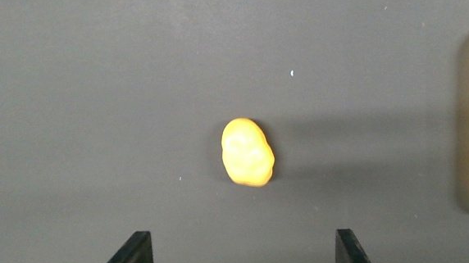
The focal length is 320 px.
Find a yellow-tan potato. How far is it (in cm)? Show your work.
Position in the image: (246, 153)
Edge pixels: (248, 118), (248, 185)
Size in pixels = 185 - 118 = 67 px
True size: about 9.0 cm
Distance from the camera = focal length * true size / size in pixels = 320 * 9.0 / 67 = 43.0 cm
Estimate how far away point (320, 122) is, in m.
0.440
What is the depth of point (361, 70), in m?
0.421
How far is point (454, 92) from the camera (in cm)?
42.5
